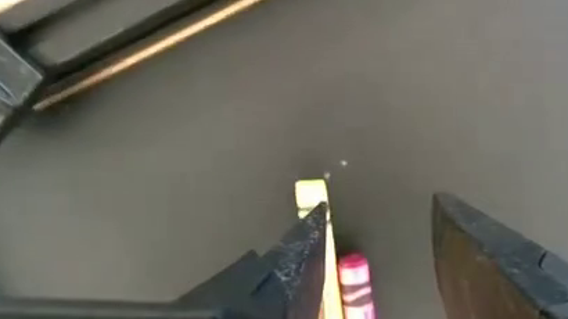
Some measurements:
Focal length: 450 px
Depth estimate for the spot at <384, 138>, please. It's about 5.1 in away.
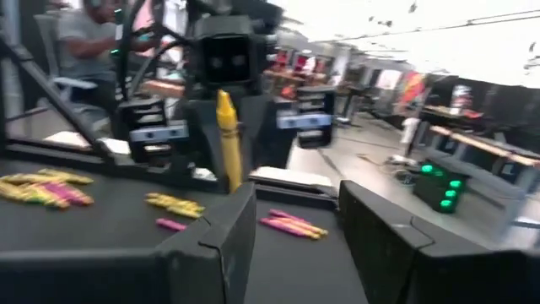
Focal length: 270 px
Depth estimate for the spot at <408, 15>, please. It's about 178.8 in away.
